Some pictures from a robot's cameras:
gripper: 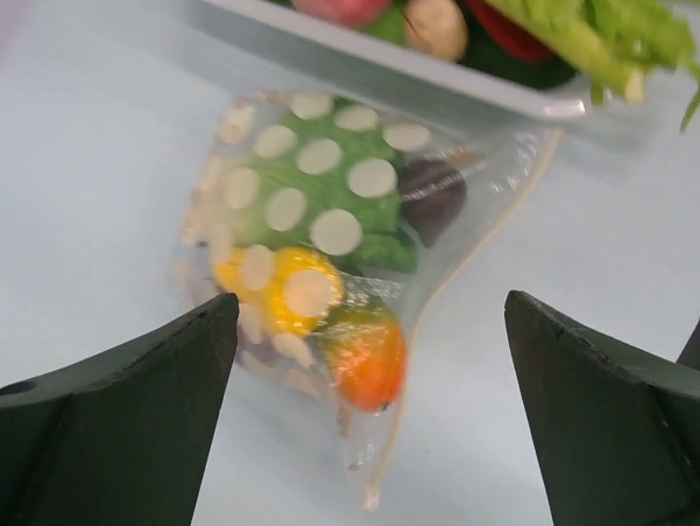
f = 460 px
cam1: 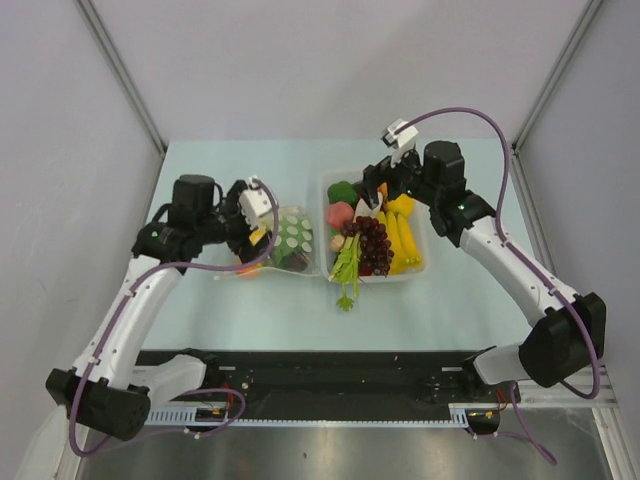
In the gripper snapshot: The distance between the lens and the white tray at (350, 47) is 29.7 cm.
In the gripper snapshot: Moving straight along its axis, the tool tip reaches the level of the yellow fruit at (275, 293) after 7.3 cm.
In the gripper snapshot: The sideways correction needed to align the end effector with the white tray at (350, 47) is 1.7 cm left.
